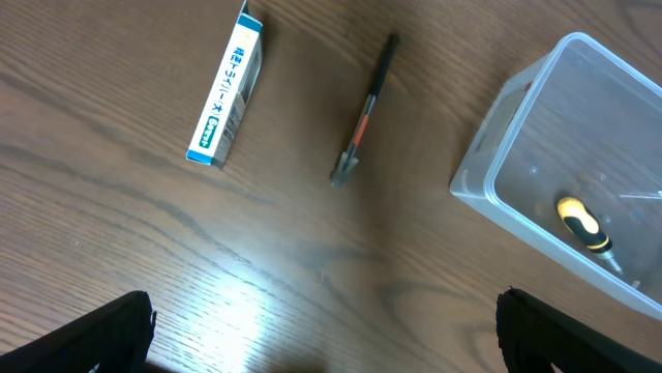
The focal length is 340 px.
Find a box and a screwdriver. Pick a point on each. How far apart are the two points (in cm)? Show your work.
Box: at (217, 128), depth ≈ 28.4 cm
Screwdriver: at (580, 221), depth ≈ 38.8 cm
Difference across the image ≈ 39.7 cm
Depth difference = 38.8 − 28.4 = 10.4 cm
Total distance = √(difference across the image² + depth difference²) = √(39.7² + 10.4²) = 41.0 cm
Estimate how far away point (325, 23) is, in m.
0.377
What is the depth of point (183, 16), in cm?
35.5
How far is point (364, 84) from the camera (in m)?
0.381
